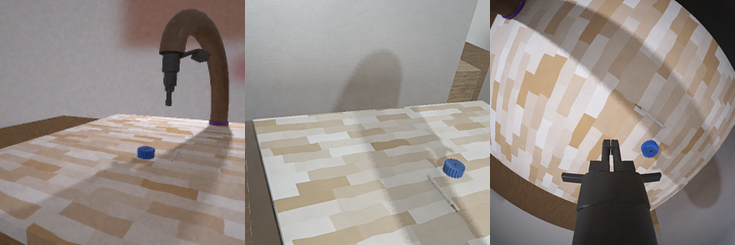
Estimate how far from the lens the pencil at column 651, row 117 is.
28.1 centimetres
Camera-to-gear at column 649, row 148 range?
29.9 centimetres
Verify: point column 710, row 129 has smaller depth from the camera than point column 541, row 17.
No
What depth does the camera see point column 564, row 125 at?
29.0 centimetres
